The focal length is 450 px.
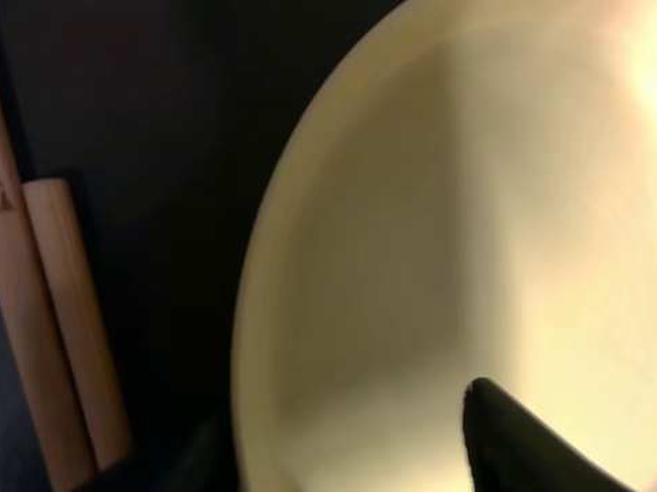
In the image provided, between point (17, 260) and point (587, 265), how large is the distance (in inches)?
5.62

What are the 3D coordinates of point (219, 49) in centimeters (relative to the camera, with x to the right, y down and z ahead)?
(-2.3, -4.1, 9.4)

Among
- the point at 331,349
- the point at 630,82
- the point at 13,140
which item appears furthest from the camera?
the point at 630,82

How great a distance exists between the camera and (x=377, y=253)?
4.21 inches

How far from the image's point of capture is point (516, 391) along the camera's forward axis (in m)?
0.123

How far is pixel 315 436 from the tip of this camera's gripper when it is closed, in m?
0.014

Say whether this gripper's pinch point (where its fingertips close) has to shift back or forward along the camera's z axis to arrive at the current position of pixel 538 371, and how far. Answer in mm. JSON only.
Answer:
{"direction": "forward", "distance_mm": 31}

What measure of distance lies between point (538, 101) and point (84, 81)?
0.361 ft

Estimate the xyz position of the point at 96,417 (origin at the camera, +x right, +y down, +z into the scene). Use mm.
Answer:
(-45, 33, 87)

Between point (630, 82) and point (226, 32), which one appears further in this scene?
point (630, 82)

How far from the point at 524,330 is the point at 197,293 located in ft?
0.292

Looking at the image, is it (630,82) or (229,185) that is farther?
(630,82)

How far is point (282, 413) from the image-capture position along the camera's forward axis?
10.0 cm

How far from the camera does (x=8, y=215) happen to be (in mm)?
80

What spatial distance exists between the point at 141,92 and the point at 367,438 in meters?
0.092

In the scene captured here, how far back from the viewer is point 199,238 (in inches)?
3.70

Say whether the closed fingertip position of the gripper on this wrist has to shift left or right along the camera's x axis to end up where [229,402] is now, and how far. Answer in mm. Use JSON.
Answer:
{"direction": "left", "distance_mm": 25}

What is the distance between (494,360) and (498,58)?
8.1cm

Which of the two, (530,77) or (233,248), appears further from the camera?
(530,77)

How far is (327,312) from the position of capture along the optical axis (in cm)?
10.3

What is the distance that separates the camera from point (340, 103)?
0.101 m

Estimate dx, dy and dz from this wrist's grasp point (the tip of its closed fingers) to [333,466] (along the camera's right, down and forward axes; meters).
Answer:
(-0.003, 0.018, 0.009)

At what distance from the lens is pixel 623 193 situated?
13.4cm

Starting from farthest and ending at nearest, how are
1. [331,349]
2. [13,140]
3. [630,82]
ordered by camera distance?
[630,82], [331,349], [13,140]

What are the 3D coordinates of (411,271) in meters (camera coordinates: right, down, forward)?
(0.021, 0.006, 0.110)

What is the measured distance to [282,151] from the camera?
0.099 meters

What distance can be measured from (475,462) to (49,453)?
0.081 meters
